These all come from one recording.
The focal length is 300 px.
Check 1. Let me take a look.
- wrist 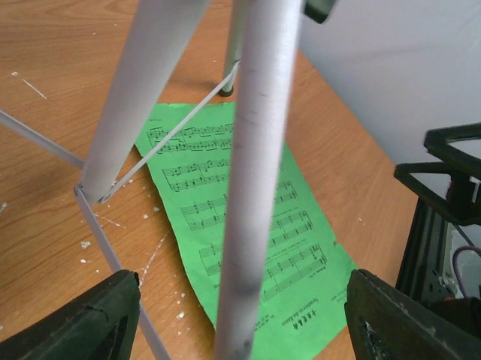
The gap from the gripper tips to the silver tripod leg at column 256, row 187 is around 4.0 cm.
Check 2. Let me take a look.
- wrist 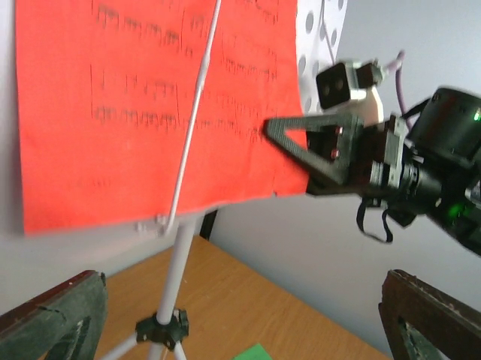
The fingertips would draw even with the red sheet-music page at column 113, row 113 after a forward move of 6.3 cm.
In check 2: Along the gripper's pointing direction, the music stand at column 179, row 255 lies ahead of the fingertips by 19.9 cm.
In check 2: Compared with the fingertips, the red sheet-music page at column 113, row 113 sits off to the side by 5.9 cm left.
